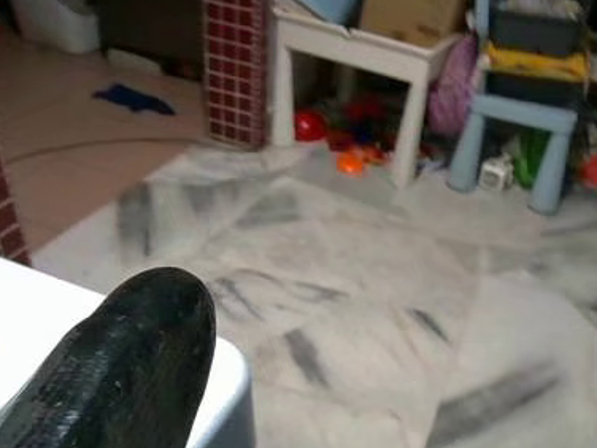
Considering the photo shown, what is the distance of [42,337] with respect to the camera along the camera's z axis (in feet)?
0.881

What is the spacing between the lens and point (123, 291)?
0.090 metres

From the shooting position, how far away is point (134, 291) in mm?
89

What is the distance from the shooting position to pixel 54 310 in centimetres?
28.3

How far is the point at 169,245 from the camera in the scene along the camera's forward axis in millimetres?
1565

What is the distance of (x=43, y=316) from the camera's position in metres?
0.279

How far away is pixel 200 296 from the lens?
98mm

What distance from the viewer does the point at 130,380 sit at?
7.1cm

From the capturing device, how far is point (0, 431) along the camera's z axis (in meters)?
0.064
